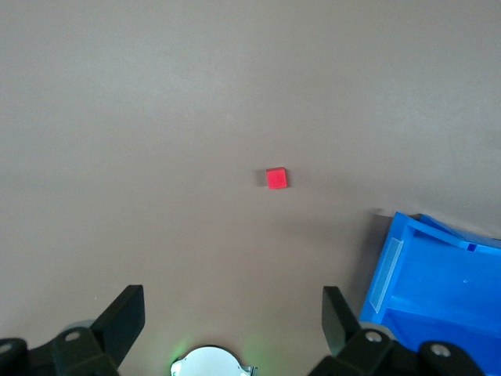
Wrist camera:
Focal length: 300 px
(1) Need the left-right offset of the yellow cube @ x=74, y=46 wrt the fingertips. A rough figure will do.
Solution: yellow cube not found
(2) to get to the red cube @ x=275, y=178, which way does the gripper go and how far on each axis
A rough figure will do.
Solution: right by 55 mm, up by 48 mm and forward by 438 mm
